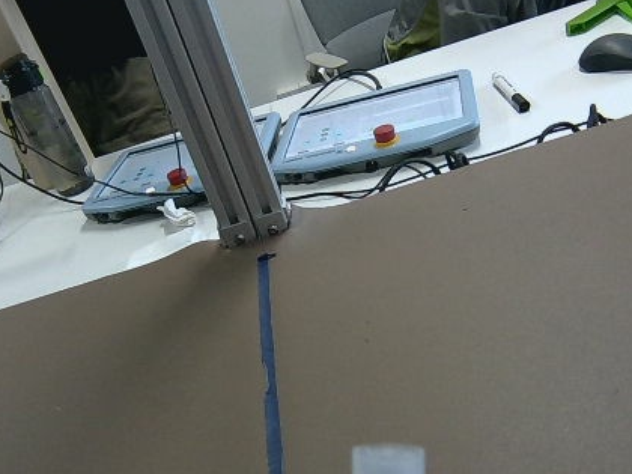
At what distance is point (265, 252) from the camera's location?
0.65 metres

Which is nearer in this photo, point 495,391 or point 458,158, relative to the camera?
point 495,391

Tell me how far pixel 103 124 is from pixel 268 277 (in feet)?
3.43

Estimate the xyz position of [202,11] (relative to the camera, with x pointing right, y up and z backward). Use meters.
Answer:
(-0.089, 0.177, -0.558)

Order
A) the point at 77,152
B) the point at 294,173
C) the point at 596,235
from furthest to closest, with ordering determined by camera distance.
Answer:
the point at 77,152, the point at 294,173, the point at 596,235

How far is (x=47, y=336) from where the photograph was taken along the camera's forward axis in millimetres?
632

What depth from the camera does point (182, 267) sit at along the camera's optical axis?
668mm

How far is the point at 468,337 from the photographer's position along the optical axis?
0.47 meters

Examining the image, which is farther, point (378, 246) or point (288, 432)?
point (378, 246)

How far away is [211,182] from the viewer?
2.056ft

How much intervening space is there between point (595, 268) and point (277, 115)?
0.76 meters

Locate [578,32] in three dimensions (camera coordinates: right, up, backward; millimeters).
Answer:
(440, 343, -1176)

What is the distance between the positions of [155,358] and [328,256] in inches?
6.66

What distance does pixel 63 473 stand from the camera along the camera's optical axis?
470mm

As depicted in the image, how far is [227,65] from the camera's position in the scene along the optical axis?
57.7cm

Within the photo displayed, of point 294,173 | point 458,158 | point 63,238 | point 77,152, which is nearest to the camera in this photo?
point 458,158

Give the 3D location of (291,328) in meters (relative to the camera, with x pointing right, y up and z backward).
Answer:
(-0.019, -0.071, -0.536)

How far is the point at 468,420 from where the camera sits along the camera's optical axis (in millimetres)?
406

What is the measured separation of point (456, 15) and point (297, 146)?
0.65 meters

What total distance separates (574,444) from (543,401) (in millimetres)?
36

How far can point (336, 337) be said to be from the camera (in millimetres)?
510

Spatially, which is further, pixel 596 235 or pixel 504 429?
pixel 596 235

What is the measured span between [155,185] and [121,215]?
6.9cm
